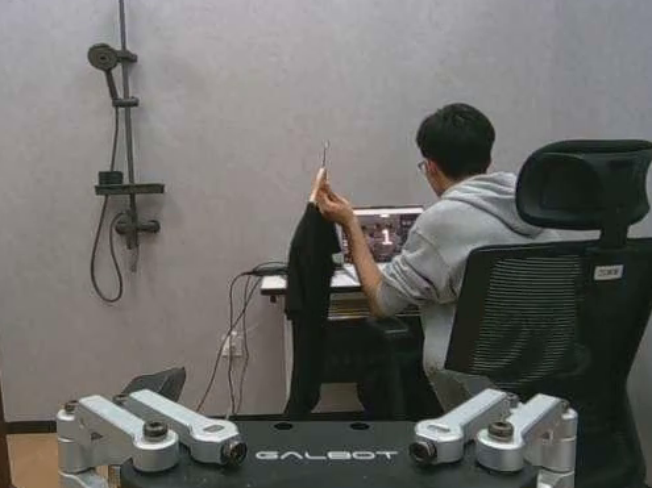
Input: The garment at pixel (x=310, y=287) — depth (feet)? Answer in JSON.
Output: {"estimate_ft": 3.8}
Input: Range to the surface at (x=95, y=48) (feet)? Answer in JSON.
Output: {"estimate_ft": 5.3}
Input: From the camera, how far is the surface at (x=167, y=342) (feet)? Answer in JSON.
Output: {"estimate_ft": 6.5}
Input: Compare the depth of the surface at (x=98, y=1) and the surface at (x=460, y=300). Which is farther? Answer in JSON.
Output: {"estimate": "surface at (x=98, y=1)"}
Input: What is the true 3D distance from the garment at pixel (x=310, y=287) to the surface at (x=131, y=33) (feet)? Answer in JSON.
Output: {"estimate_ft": 4.6}
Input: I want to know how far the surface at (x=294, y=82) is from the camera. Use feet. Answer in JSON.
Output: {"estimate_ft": 6.3}
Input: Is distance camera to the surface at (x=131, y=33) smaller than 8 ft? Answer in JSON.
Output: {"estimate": true}
